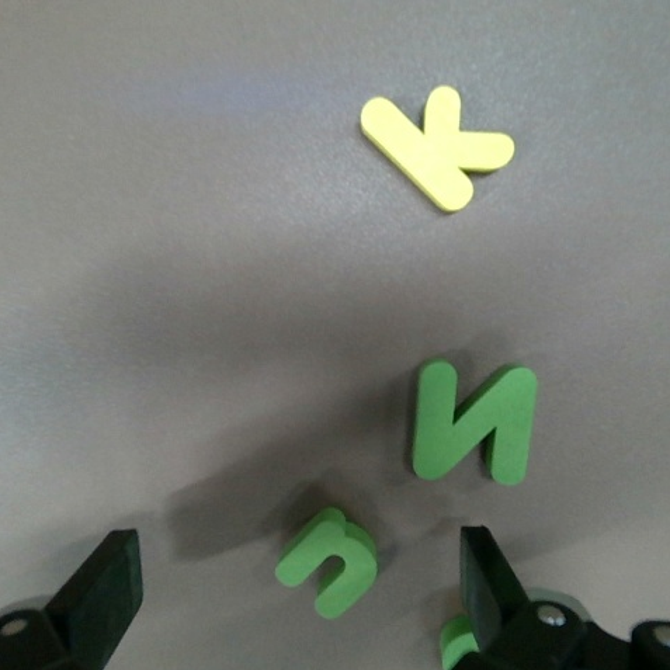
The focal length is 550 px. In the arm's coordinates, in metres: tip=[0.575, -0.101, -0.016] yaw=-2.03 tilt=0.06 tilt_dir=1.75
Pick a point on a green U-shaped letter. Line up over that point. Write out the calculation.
Green U-shaped letter: at (360, 563)
Going straight down, the gripper lands at: (301, 537)
Gap right in the picture ≈ 0.017 m
Gap up in the picture ≈ 0.001 m
Picture right, in the arm's axes = (cos(yaw), sin(yaw)) = (cos(-2.03), sin(-2.03)) = (-0.443, -0.896)
Picture up, in the arm's axes = (-sin(yaw), cos(yaw)) = (0.896, -0.443)
Move = gap right * picture right + gap up * picture up = 0.017 * (-0.443, -0.896) + 0.001 * (0.896, -0.443) = (-0.007, -0.016) m
Goal = tip + move = (0.575, -0.101) + (-0.007, -0.016) = (0.568, -0.117) m
Distance to move = sqrt((-0.007)^2 + (-0.016)^2) = 0.017 m
Lined up already (within 0.02 m)? 0.017 < 0.02, so yes
